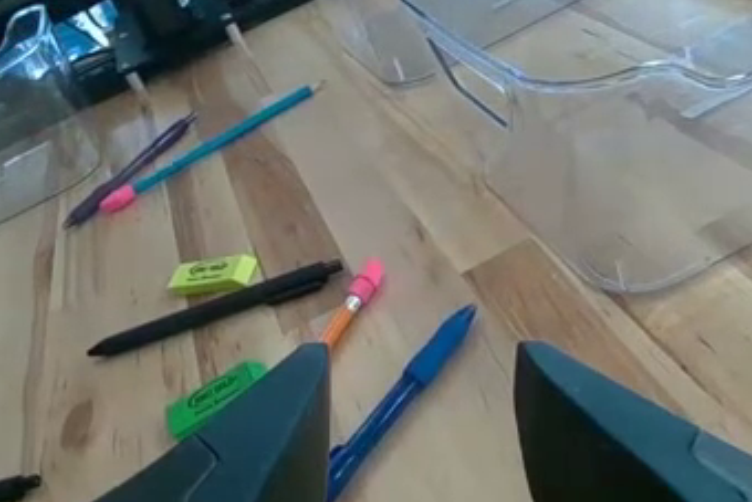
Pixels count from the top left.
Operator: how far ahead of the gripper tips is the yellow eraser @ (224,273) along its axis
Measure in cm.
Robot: approximately 26.7 cm
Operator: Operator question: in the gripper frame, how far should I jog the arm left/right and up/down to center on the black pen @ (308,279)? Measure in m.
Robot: left 0.039 m, down 0.087 m
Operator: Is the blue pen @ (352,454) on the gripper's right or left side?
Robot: left
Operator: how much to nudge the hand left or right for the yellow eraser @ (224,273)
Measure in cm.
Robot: left 8.7 cm
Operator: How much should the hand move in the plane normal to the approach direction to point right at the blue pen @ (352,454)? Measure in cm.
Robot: left 1.5 cm, down 11.3 cm
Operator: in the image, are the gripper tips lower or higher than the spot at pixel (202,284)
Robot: lower
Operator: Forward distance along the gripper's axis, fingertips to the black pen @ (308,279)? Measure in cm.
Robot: approximately 24.0 cm
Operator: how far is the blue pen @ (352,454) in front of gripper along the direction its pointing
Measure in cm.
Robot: approximately 13.1 cm
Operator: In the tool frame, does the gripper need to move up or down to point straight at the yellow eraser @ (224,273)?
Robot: down
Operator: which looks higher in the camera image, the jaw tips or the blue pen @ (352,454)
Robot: the jaw tips
